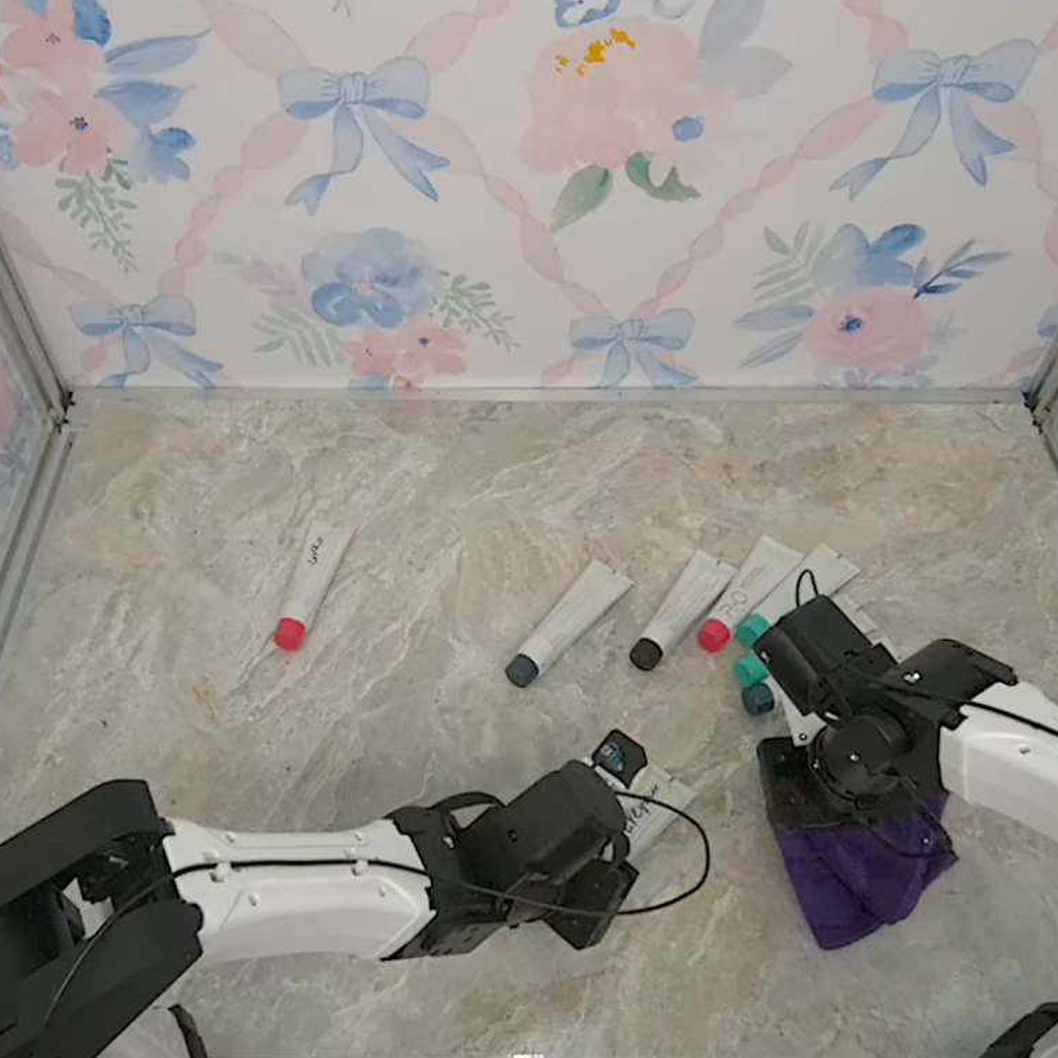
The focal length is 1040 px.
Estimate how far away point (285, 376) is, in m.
1.249
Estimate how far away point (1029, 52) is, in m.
0.946
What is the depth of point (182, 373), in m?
1.251
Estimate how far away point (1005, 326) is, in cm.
119.8
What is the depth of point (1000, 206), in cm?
107.7
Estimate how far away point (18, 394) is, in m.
1.210
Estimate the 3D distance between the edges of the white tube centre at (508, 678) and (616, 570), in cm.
17.0
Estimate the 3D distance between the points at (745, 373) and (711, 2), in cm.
45.4
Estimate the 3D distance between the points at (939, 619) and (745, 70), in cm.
56.6
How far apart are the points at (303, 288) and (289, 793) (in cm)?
54.8
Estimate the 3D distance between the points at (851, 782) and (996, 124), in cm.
67.9
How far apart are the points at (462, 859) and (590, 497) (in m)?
0.556
